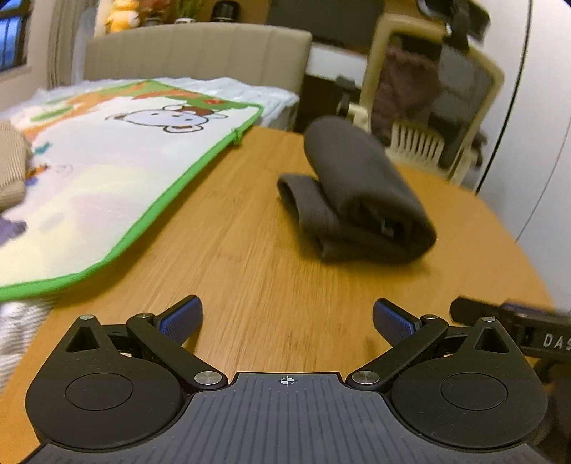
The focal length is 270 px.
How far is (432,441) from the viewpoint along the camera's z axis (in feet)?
0.122

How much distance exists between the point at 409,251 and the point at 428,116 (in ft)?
2.531

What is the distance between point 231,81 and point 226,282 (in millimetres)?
1264

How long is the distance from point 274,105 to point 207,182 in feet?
1.952

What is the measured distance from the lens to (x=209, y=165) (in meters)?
0.325

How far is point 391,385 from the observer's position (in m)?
0.062

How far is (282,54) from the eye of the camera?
1135 millimetres

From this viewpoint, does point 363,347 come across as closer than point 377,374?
No

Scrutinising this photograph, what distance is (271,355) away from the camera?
14.8cm

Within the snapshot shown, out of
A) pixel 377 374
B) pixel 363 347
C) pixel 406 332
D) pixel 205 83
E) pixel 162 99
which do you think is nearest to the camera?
pixel 377 374

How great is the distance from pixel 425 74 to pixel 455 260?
0.714 meters

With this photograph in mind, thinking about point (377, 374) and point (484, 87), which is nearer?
point (377, 374)

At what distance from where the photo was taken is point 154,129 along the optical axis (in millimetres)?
369

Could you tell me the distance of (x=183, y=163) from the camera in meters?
0.292

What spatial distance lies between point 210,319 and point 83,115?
575mm

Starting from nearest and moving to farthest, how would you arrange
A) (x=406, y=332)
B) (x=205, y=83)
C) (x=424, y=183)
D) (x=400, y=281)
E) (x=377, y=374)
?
(x=377, y=374)
(x=406, y=332)
(x=400, y=281)
(x=424, y=183)
(x=205, y=83)

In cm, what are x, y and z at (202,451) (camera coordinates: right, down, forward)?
(-1.6, 4.1, 3.8)

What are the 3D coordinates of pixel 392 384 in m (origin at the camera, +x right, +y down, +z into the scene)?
(0.029, 0.041, 0.062)

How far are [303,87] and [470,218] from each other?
1296 millimetres

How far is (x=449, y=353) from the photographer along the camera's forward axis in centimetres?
8.2

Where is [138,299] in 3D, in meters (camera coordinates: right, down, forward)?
(-0.097, 0.042, 0.156)

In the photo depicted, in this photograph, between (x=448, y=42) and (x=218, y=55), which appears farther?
(x=218, y=55)

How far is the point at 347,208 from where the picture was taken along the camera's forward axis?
0.199 meters
